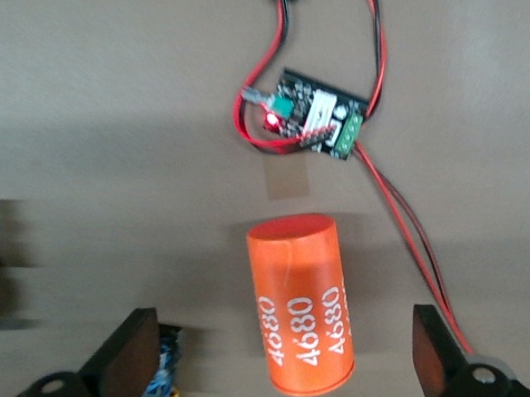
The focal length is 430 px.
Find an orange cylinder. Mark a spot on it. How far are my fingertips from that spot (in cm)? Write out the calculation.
Where the fingertips would meet: pixel (288, 315), depth ~ 16.4 cm
Orange cylinder: pixel (295, 259), depth ~ 20.2 cm
Forward = object depth - fingertip depth = 20.2 - 16.4 = 3.8 cm
Right of the fingertips ~ 0.1 cm
Down from the fingertips ~ -1.2 cm
Straight-line distance = sqrt(forward**2 + right**2 + down**2) = sqrt(3.8**2 + 0.1**2 + (-1.2)**2) = 4.0 cm
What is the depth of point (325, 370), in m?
0.209
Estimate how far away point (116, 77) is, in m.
0.236
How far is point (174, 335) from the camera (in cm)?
24.5
